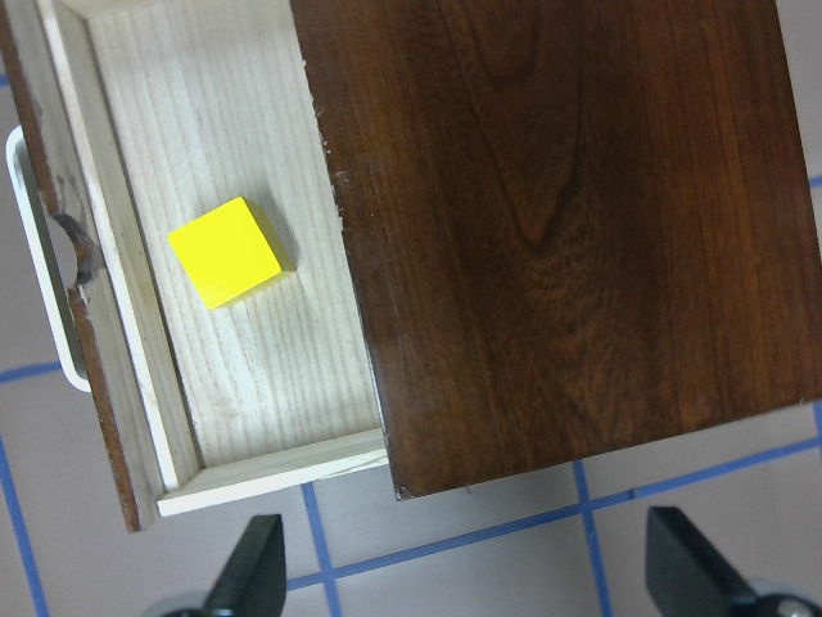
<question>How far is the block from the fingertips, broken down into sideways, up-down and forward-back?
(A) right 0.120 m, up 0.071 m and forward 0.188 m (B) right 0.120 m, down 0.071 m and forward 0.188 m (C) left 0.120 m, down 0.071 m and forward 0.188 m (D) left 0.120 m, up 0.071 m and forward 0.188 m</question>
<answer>D</answer>
